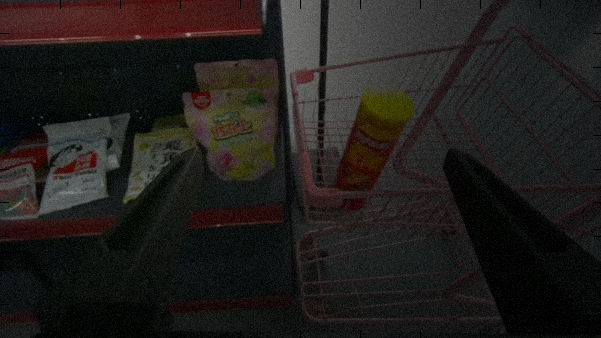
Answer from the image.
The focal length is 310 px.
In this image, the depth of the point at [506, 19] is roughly 248.8 centimeters.
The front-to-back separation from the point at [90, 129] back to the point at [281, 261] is 25.2 centimeters.
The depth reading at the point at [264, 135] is 63.3 centimeters.
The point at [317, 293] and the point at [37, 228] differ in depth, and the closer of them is the point at [37, 228].
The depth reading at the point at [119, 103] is 78.5 centimeters.
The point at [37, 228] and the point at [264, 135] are 50.8 centimeters apart.
